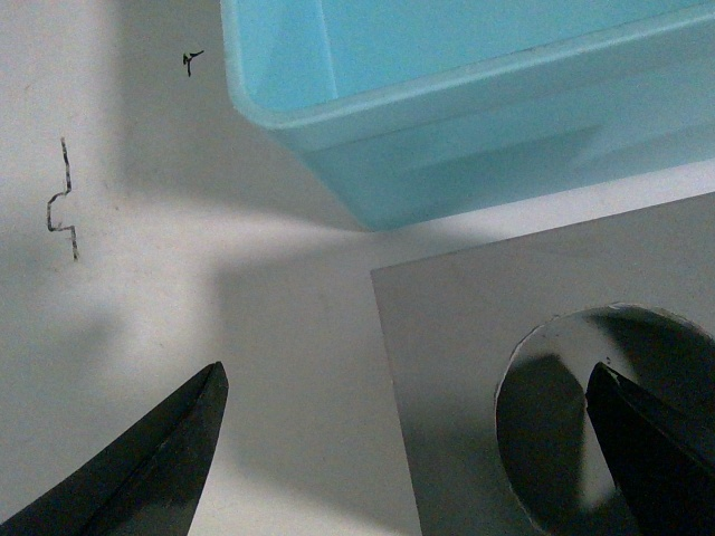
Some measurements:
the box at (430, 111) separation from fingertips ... 0.058 m
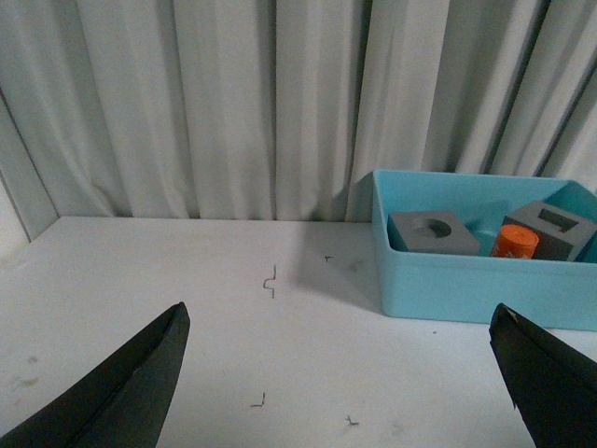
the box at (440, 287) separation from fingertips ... 0.364 m
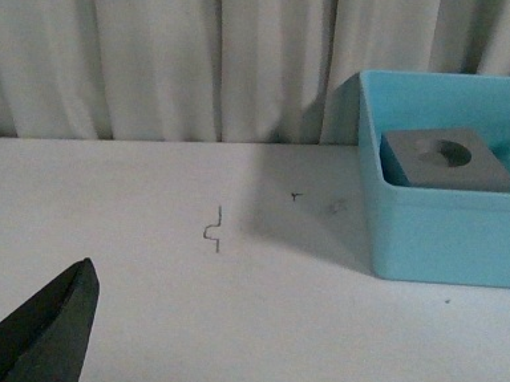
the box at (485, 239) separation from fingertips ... 0.374 m
